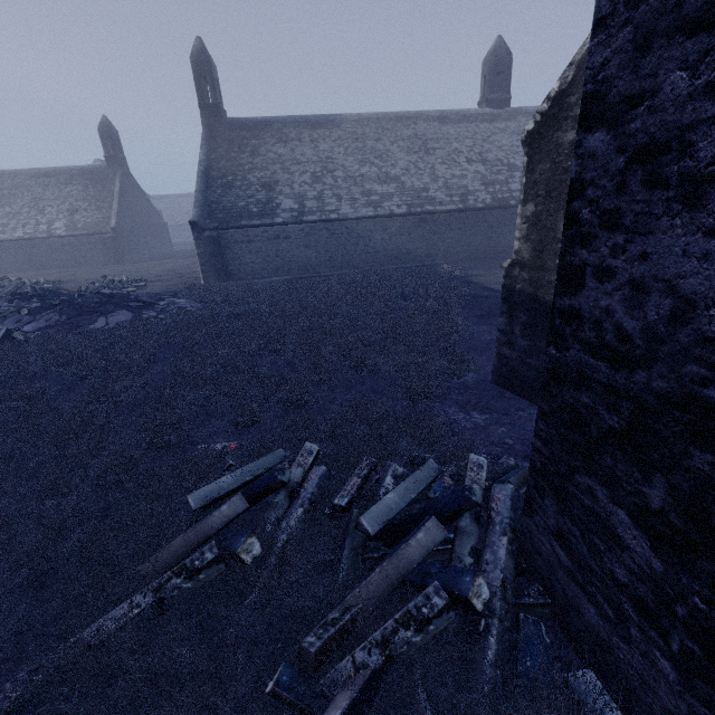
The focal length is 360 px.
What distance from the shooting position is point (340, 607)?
9.09ft

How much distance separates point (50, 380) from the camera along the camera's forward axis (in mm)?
8430

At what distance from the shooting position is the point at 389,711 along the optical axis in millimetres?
2256

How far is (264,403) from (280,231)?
51.3ft

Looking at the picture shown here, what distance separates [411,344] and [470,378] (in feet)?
4.63

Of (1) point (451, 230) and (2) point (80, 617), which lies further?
(1) point (451, 230)

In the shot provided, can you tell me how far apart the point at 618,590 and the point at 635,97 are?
2.73m

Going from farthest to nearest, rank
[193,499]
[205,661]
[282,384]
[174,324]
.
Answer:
[174,324]
[282,384]
[193,499]
[205,661]

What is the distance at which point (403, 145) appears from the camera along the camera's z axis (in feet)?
74.4

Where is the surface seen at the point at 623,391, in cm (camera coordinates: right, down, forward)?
(147, 19, 198)

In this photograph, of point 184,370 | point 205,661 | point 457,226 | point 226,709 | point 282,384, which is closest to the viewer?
point 226,709

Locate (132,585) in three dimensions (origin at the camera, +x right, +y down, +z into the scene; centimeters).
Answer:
(-194, 197, 308)

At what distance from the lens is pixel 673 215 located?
1604 mm

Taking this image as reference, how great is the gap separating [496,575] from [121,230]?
4047 centimetres

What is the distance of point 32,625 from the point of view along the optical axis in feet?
10.1

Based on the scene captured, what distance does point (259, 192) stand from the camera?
2023 cm

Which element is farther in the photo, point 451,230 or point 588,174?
point 451,230

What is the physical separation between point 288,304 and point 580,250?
34.9 ft

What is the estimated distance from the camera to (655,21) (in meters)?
1.58

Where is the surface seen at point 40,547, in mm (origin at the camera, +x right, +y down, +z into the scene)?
(-3158, 1899, 3564)

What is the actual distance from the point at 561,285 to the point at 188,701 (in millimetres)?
3714

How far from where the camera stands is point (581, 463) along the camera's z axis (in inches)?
93.5

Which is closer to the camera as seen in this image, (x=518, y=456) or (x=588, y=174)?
(x=588, y=174)
